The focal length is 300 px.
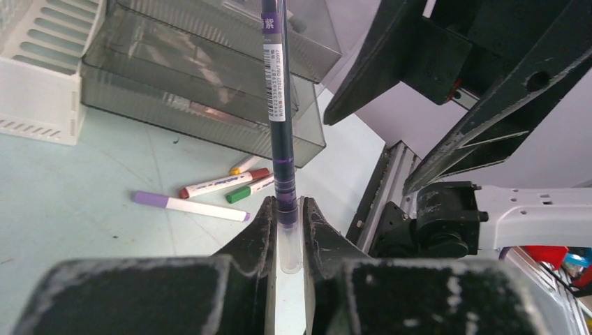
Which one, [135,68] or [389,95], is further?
[389,95]

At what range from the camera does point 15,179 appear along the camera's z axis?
25.5 centimetres

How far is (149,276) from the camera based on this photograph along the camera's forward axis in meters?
0.033

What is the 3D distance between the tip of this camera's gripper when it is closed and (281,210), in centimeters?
2.1

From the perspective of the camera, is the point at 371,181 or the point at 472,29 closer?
the point at 472,29

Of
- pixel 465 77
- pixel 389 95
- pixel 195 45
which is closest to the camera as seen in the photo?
pixel 465 77

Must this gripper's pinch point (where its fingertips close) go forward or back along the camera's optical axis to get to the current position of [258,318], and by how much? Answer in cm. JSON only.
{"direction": "back", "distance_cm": 9.9}

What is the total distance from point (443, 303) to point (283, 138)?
0.099 meters

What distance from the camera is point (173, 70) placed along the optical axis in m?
0.345

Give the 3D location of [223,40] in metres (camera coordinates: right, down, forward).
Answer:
(-0.080, -0.137, 0.321)

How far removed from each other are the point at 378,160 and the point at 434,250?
0.898ft

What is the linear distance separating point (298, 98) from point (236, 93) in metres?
0.087

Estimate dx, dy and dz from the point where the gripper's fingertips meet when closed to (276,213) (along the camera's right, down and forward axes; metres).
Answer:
(-0.007, 0.000, -0.029)

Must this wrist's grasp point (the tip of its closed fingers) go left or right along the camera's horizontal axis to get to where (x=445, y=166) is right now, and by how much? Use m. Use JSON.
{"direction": "right", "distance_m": 0.084}

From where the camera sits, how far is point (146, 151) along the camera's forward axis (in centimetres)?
33.5

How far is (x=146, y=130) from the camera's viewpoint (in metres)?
0.350

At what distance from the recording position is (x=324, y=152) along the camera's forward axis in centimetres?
51.1

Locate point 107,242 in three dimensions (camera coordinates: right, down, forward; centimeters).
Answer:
(-17.0, 6.6, 26.6)

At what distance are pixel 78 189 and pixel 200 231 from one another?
0.119m

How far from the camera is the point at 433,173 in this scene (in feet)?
0.540

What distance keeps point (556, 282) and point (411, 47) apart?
825 mm

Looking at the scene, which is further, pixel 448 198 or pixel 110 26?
pixel 448 198

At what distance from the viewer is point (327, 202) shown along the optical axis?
447 millimetres

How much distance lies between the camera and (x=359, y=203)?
0.488m

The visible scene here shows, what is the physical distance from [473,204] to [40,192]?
0.438 metres

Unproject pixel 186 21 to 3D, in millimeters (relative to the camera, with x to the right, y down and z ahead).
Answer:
(-111, -147, 298)

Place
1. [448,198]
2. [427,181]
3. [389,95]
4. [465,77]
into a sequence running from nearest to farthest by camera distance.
[427,181] < [465,77] < [448,198] < [389,95]
